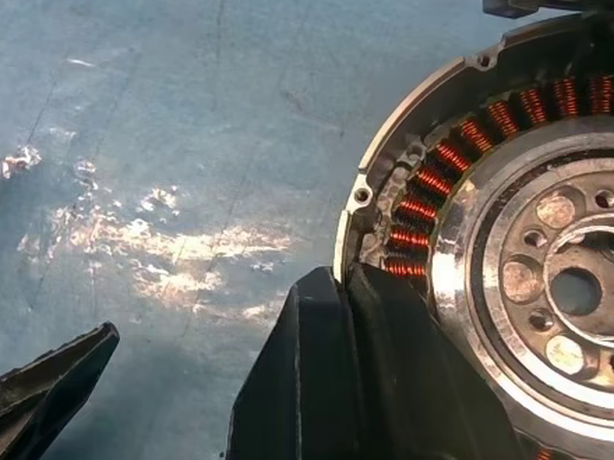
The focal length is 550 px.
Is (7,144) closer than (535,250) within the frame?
No

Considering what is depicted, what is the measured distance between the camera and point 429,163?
115mm

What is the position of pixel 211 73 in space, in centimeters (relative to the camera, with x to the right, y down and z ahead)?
(-2.8, -4.6, 16.0)

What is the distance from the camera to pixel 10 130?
0.557 ft

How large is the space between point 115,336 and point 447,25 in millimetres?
117

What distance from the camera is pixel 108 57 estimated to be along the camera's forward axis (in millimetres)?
169

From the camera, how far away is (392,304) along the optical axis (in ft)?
0.26

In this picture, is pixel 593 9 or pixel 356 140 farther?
pixel 356 140

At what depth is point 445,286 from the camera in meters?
0.11

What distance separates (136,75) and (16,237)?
6.1 centimetres

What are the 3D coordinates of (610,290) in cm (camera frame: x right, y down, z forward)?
(5.9, 1.2, 11.0)

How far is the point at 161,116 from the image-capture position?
16.1 cm

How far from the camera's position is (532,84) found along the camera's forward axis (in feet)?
0.38

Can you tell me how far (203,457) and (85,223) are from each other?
0.07 metres

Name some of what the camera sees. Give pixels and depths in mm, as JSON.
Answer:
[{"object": "motor housing", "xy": [578, 294], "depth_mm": 112}]

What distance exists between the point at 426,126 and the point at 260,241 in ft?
0.18

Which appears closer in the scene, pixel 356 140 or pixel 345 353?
pixel 345 353

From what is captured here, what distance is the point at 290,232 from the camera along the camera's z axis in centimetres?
14.6
